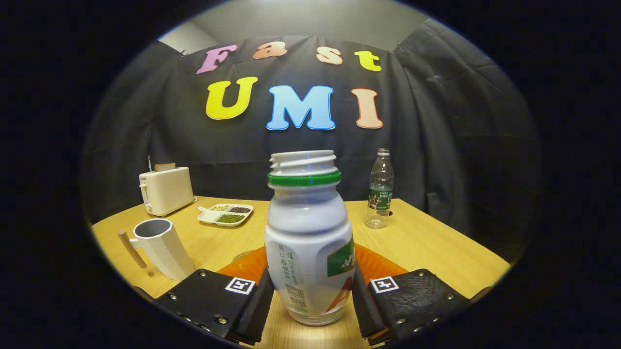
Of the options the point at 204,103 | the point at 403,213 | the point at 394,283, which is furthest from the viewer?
the point at 204,103

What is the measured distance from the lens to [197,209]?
1.415ft

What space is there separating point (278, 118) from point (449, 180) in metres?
0.944

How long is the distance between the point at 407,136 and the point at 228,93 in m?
0.970

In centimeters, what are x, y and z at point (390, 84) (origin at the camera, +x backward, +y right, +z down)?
(-66.7, 43.6, -63.4)

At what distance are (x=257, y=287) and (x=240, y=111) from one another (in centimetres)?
80.5

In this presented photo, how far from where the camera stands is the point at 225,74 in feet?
1.967

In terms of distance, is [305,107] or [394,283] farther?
[305,107]

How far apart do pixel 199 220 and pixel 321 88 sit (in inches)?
31.75

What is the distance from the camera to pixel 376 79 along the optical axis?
2.210ft

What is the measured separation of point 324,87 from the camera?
663 mm

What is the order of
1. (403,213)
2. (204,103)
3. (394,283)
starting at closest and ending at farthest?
(394,283), (403,213), (204,103)

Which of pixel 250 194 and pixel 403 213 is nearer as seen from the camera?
pixel 403 213

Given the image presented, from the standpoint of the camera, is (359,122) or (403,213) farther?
(359,122)

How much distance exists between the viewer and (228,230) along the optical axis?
0.303 meters

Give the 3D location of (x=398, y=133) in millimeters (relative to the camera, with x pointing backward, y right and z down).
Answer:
(-702, 430, -278)

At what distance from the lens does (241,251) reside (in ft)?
0.739

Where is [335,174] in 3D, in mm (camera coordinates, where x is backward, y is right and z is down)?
(-81, 11, -4)

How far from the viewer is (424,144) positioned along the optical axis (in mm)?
689

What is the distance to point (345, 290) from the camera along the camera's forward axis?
0.272ft

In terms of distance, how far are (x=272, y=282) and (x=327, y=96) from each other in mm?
806

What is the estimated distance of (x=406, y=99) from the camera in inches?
26.15

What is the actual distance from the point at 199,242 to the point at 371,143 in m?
0.782
